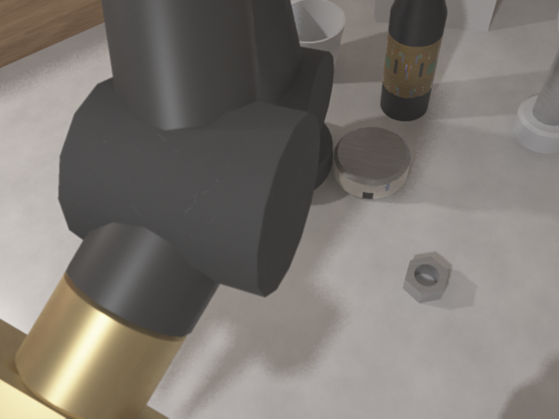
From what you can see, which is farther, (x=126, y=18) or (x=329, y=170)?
(x=329, y=170)

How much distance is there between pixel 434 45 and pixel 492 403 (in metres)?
0.366

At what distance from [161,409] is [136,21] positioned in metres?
0.382

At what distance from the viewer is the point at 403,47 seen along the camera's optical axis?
602 mm

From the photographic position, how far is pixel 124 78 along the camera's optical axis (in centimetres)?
25.2

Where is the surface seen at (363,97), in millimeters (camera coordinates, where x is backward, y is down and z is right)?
(-719, -145, 109)

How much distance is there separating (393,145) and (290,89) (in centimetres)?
16.2

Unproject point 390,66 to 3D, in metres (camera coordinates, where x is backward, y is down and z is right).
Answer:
(-0.636, -0.164, 0.127)

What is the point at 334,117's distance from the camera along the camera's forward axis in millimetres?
702

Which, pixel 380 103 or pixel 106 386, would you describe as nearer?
pixel 106 386

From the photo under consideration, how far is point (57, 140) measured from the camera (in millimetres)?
713

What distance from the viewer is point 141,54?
244 millimetres

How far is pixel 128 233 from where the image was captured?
25.4 centimetres

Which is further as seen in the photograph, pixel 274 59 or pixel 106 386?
pixel 274 59

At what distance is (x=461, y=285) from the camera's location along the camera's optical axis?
56.1 centimetres

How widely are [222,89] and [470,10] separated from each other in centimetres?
61.7

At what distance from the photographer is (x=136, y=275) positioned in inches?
9.93
